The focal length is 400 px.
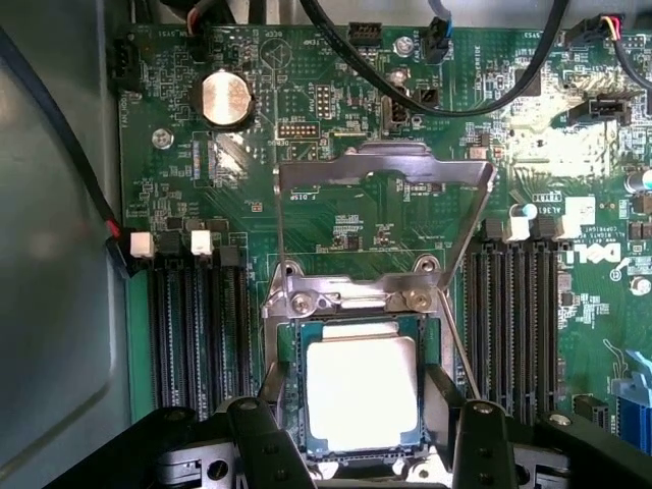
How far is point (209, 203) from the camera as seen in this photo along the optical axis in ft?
0.510

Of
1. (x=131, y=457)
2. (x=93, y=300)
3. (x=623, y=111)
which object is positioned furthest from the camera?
(x=623, y=111)

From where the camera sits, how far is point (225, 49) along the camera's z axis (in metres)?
0.154

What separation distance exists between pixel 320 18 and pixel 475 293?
0.115 meters

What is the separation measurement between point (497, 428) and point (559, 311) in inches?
3.91

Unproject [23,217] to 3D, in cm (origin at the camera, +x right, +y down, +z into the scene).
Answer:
(-7.8, -0.8, 10.2)

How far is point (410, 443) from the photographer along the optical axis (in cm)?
15.7

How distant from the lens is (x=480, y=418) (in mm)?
95

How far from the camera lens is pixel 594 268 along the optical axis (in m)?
0.168

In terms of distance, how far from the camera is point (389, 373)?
15.4 centimetres

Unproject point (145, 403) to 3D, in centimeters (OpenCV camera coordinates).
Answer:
(-7.0, 6.1, 15.5)

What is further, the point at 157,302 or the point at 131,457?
the point at 157,302

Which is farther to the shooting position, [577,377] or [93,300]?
[577,377]

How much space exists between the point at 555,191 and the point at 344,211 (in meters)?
0.089

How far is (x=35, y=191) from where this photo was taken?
107mm

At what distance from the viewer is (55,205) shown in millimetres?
116

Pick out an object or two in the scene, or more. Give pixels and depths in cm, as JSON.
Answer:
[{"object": "motherboard socket", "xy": [290, 336], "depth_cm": 15.9}, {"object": "cpu", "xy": [361, 392], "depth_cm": 15.4}]

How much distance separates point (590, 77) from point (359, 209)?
0.367 ft
